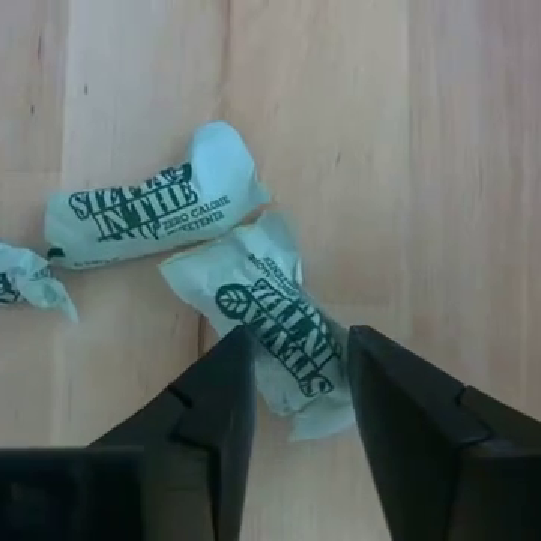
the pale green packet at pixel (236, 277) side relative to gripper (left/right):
left
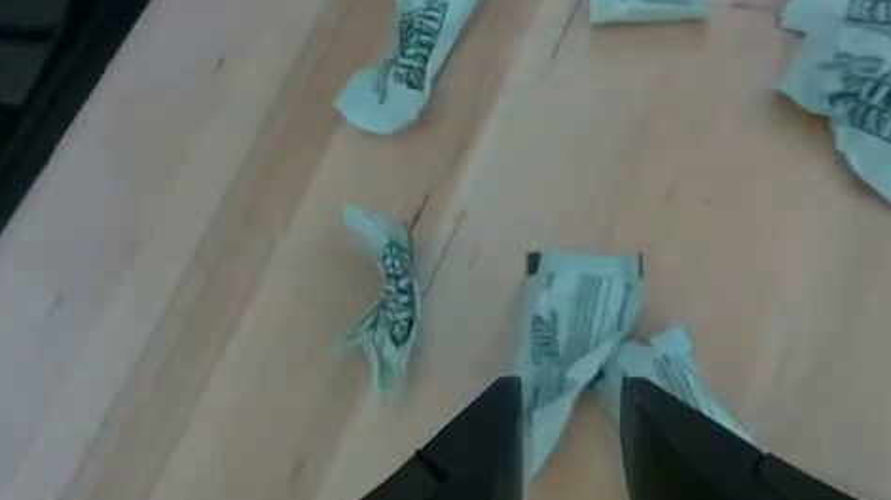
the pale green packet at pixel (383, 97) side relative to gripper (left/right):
left
